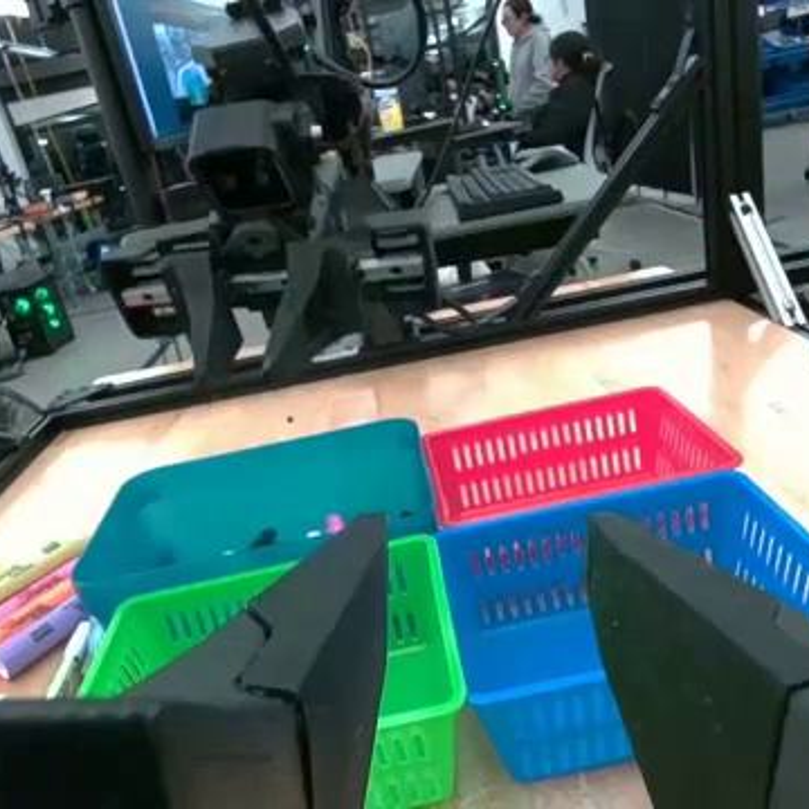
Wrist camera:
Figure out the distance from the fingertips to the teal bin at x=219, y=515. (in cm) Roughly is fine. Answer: My estimate: 38 cm.
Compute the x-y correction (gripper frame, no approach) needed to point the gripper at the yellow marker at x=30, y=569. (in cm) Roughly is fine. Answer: I'd say 26 cm to the left and 20 cm down.
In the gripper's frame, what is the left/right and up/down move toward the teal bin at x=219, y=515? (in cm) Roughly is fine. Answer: The alignment correction needed for the teal bin at x=219, y=515 in the gripper's frame is 13 cm to the left and 16 cm down.
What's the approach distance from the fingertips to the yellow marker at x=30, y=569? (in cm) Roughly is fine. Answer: Estimated 30 cm.
